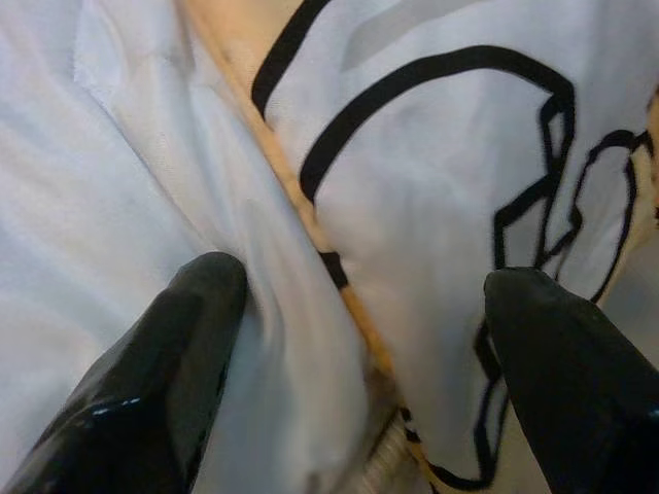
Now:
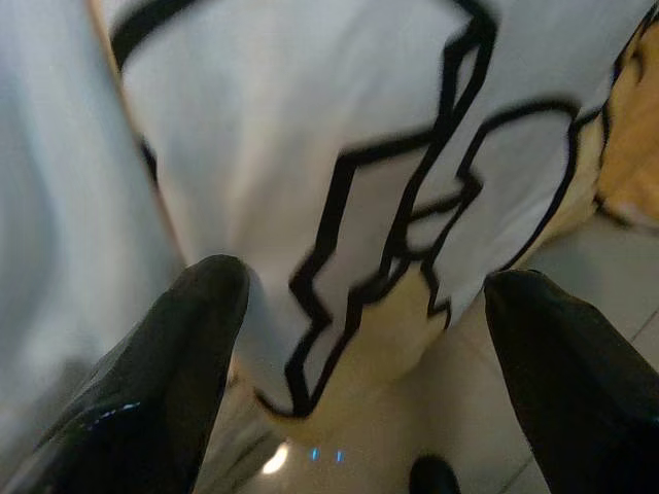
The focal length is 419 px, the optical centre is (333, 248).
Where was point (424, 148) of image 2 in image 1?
[543, 199]
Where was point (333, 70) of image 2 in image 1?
[470, 155]
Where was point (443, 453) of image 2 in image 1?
out of view
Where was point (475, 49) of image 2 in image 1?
[561, 111]
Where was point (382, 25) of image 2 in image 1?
[497, 111]
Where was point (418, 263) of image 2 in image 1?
hidden
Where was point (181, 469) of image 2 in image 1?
on the gripper
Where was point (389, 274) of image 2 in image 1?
hidden
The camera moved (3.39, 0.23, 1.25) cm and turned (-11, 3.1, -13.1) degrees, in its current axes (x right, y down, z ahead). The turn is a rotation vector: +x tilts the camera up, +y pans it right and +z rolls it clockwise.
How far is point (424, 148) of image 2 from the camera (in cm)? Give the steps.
In image 1: (543, 199)
Lens distortion: small
Corrected for the turn = (543, 199) rotated by (11, -3.1, 13.1) degrees = (536, 165)
Parallax in x = 536 − 424 = 112 px
Pixels from centre = 536 − 333 = 203 px
Depth = (focal length × move right − pixels from centre × move ahead) ÷ parallax = (419 × 3.39 − 203 × 1.25) ÷ 112 = (1420.41 − 253.75) ÷ 112 = 1166.66 ÷ 112 = 10.4 cm
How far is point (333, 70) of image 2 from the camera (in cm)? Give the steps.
In image 1: (470, 155)
Lens distortion: small
Corrected for the turn = (470, 155) rotated by (11, -3.1, 13.1) degrees = (480, 102)
Parallax in x = 480 − 333 = 147 px
Pixels from centre = 480 − 333 = 147 px
Depth = (focal length × move right − pixels from centre × move ahead) ÷ parallax = (419 × 3.39 − 147 × 1.25) ÷ 147 = (1420.41 − 183.75) ÷ 147 = 1236.66 ÷ 147 = 8.4 cm
